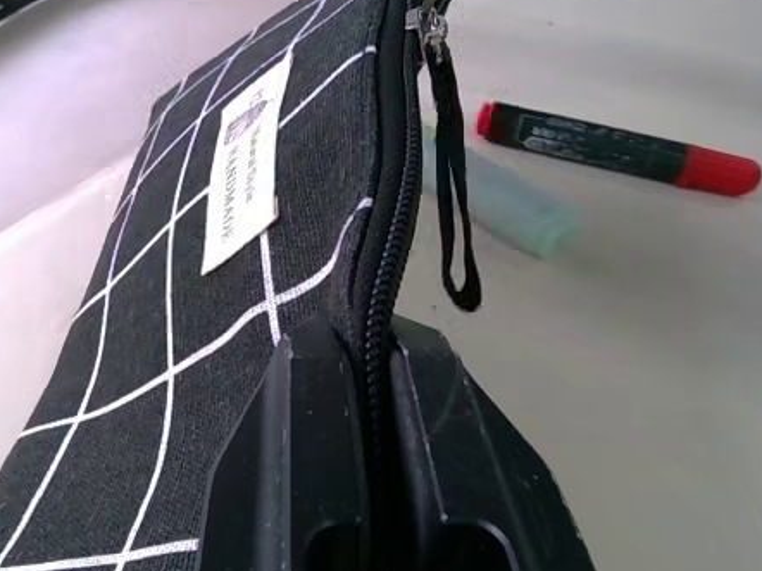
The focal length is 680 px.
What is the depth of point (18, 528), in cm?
13.3
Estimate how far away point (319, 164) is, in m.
0.127
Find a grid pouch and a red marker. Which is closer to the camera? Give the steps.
Grid pouch: pixel (266, 214), depth ≈ 13.7 cm
Red marker: pixel (661, 159), depth ≈ 29.8 cm
Depths: 13.7 < 29.8
Closer to the camera: grid pouch
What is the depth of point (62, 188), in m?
0.262
